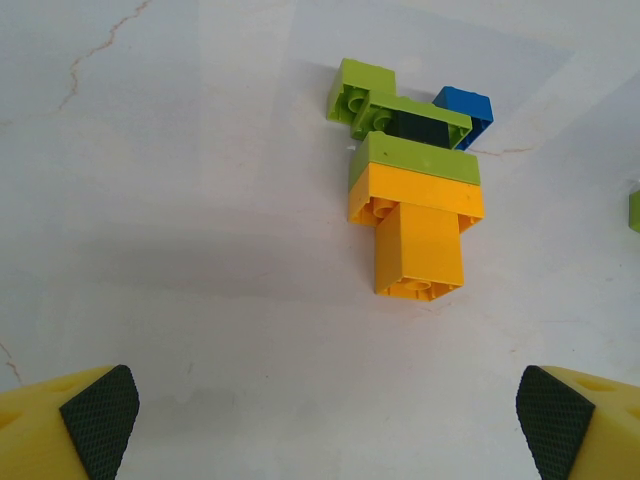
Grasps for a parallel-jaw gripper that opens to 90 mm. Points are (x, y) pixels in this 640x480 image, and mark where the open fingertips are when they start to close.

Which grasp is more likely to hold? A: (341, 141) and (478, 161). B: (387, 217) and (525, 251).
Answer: A

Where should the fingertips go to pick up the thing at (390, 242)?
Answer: [[333, 210], [470, 251]]

